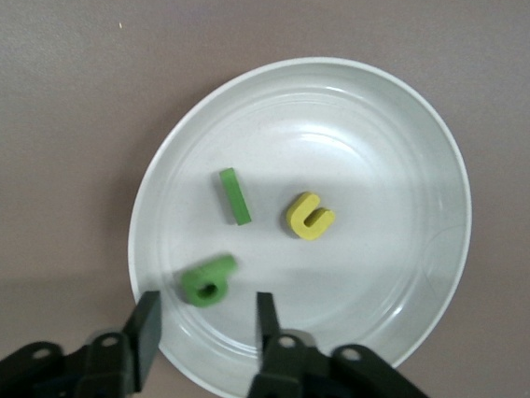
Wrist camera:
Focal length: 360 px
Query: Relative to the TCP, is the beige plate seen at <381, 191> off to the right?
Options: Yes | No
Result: Yes
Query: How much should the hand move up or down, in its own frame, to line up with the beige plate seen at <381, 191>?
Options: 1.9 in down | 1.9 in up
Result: 1.9 in up
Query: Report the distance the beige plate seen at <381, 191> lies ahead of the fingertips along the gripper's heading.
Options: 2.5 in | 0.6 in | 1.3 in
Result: 2.5 in
